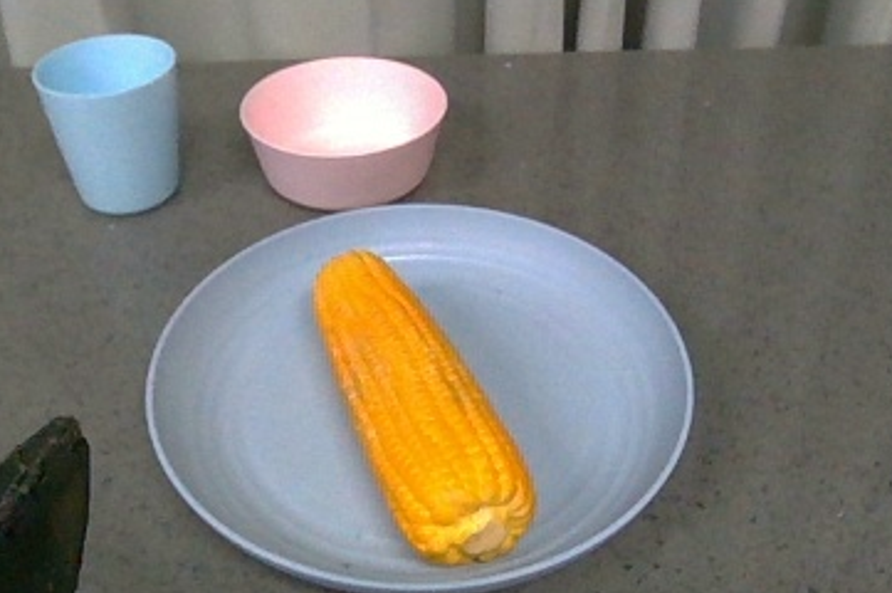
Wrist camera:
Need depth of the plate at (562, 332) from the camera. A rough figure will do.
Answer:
46cm
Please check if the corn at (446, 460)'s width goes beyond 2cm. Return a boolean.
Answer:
true
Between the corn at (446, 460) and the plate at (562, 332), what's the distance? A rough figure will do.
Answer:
13cm
